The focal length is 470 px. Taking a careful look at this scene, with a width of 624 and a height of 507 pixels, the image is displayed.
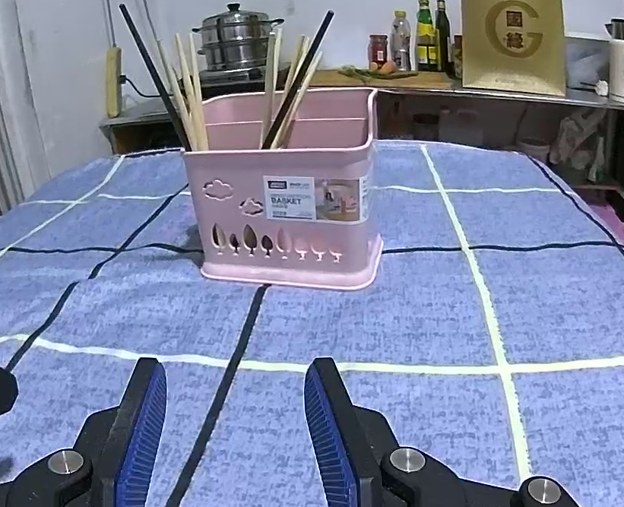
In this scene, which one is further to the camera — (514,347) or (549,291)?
(549,291)

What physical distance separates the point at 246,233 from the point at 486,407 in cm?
22.3

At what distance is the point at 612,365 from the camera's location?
25.2 cm

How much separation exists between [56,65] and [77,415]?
127.3cm

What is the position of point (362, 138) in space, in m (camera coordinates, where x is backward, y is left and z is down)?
(-0.353, -0.040, -0.088)

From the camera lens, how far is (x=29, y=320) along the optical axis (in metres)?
0.33

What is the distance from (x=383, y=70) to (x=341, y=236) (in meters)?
1.14

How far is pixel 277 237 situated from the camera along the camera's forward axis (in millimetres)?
362

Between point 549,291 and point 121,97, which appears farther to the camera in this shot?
point 121,97

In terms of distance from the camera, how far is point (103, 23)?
131.0 cm

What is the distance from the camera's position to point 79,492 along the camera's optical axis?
0.07 meters

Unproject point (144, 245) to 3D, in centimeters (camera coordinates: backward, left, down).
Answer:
(-43.8, 16.4, -0.8)

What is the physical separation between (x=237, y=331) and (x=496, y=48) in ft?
3.72

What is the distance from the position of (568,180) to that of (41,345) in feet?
5.35

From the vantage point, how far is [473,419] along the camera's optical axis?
23.4 cm

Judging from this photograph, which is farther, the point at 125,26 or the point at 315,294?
the point at 125,26

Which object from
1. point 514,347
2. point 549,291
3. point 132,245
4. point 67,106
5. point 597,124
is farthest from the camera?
point 597,124

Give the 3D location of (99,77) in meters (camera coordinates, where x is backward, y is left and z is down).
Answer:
(-1.338, 0.674, -0.585)

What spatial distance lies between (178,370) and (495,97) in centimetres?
112.7

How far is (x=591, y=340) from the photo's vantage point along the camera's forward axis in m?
0.28

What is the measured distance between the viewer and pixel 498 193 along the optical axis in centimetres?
52.3

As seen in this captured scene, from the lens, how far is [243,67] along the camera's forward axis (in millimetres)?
1375

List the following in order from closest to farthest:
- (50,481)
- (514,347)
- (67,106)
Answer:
(50,481) < (514,347) < (67,106)
